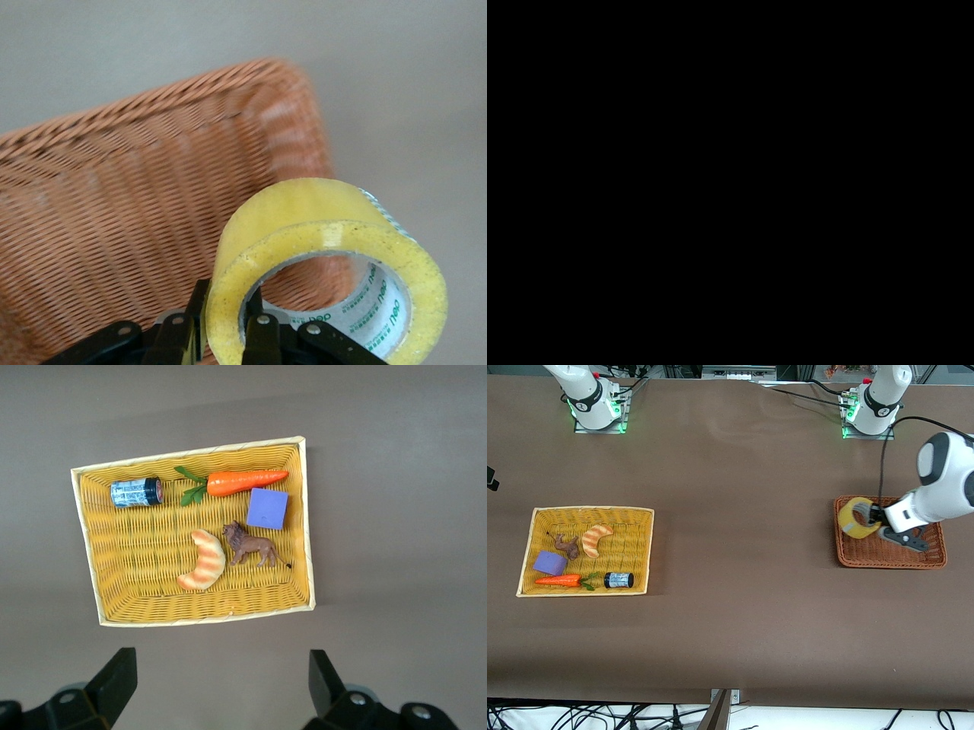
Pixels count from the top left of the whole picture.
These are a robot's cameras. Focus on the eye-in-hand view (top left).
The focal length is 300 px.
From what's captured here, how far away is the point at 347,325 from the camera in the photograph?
16.5cm

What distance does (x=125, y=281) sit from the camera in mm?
286

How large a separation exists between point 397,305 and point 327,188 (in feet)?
0.214

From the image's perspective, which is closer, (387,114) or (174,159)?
(174,159)

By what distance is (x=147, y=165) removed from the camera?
0.857ft

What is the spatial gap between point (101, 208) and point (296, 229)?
21.4cm

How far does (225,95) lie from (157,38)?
0.081m

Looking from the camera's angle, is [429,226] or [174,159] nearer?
[174,159]

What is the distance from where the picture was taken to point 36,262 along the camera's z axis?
0.264m

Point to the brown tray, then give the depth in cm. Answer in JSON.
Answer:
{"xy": [114, 220], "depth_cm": 26.8}

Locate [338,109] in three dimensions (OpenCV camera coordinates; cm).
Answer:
(9.1, -7.6, 29.0)

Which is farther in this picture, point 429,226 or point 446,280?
point 446,280

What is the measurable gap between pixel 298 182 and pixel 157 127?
0.442 feet

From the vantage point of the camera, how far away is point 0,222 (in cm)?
24.9

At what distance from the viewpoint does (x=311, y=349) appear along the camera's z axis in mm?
103

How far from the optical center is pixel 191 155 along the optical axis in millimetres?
267

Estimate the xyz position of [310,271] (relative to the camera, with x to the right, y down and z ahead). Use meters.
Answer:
(0.065, 0.087, 0.296)

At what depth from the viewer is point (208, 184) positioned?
277 millimetres

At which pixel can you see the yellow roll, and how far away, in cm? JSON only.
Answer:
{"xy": [328, 266], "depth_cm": 27.4}
